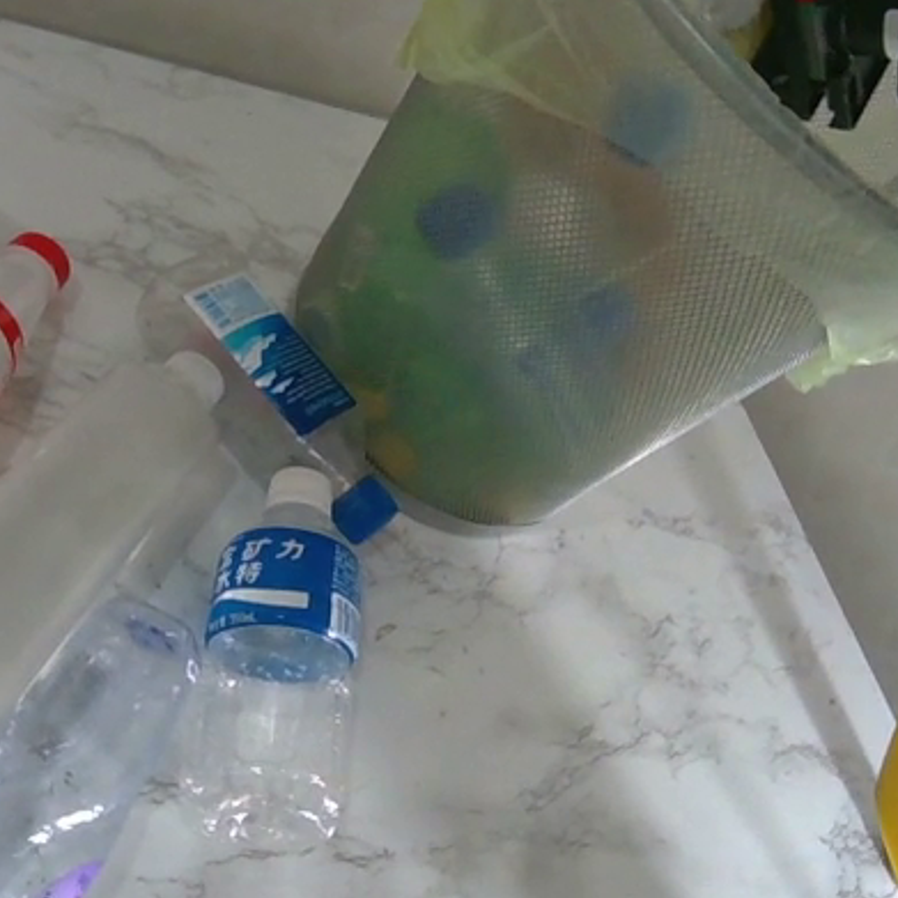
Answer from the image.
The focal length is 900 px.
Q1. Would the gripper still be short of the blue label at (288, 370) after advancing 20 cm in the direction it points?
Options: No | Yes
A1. Yes

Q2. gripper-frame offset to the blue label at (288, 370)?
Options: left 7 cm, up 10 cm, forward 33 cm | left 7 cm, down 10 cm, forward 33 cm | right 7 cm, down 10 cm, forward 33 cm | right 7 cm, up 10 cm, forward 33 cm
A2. left 7 cm, down 10 cm, forward 33 cm

